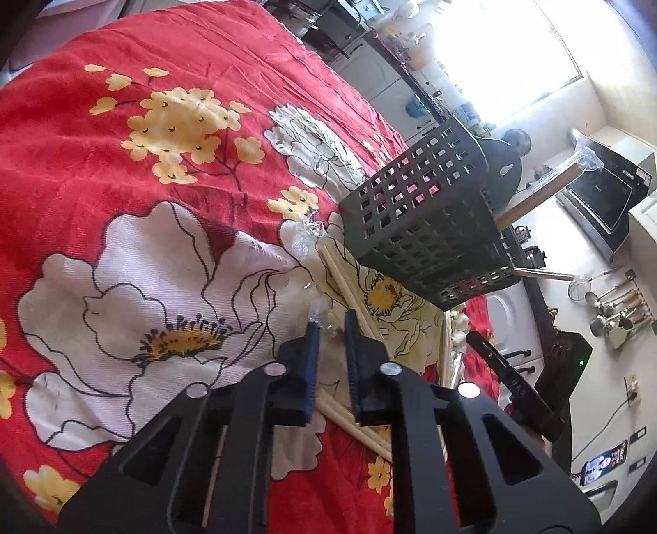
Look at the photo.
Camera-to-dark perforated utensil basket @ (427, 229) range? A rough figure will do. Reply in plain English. It's about 16 cm away.
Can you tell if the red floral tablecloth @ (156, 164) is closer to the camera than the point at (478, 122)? Yes
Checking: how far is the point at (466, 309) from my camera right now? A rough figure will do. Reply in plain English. That's 35 cm.
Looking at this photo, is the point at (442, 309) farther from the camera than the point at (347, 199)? Yes
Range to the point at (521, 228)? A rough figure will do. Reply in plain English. 120 cm.
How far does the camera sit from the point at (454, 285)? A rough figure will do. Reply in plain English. 23 cm, roughly.
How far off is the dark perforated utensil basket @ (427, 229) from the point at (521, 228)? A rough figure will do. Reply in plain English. Roughly 153 cm in a straight line.
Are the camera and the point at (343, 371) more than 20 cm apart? No
